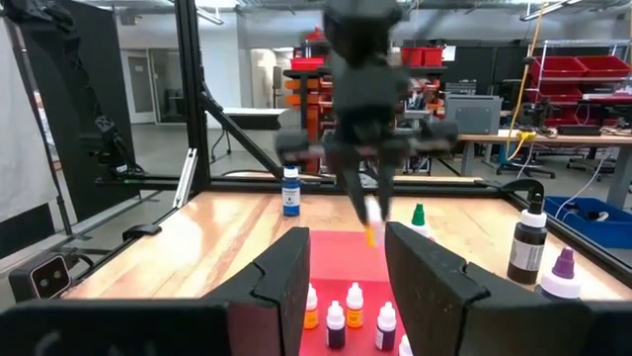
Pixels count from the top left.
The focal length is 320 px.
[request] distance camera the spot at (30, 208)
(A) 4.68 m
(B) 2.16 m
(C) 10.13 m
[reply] (B) 2.16 m
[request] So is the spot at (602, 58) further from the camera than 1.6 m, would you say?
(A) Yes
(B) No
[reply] (A) Yes
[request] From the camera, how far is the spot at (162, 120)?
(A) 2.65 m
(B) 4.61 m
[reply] (B) 4.61 m
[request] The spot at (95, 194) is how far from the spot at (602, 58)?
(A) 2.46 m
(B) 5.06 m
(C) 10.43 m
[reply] (B) 5.06 m
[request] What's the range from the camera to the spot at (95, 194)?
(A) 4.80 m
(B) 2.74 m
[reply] (B) 2.74 m
